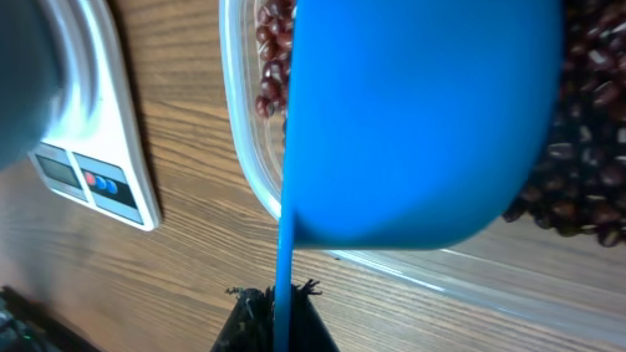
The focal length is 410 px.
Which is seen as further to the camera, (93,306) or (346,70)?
(93,306)

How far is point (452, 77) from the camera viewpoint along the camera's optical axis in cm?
8.8

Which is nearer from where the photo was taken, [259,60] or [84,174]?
[259,60]

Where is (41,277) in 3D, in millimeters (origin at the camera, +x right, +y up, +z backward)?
(-376, -142, -535)

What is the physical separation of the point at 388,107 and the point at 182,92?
7.66 inches

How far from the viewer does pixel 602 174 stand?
0.118 meters

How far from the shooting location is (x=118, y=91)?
25.4 cm

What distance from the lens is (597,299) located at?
17.8cm

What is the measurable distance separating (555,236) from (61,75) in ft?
0.903

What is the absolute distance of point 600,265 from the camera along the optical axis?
0.171 metres

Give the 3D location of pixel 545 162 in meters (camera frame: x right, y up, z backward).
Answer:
(0.071, 0.004, -0.127)

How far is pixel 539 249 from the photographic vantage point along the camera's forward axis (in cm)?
18.1

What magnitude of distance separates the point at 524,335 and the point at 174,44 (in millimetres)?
244

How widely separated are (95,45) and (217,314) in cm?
22.7

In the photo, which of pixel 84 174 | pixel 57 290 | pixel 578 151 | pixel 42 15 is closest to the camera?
pixel 578 151

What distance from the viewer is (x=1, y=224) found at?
1.750ft

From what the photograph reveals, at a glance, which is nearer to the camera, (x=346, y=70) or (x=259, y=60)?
(x=346, y=70)

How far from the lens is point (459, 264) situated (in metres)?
0.203

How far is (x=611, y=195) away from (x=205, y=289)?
286mm

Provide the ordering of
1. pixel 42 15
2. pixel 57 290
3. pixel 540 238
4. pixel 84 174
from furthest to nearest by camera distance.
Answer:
pixel 57 290
pixel 84 174
pixel 42 15
pixel 540 238

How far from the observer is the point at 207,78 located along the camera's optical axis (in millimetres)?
234

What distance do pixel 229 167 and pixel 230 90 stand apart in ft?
0.419

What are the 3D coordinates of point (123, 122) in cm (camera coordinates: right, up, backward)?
(-12.8, 3.6, -26.3)
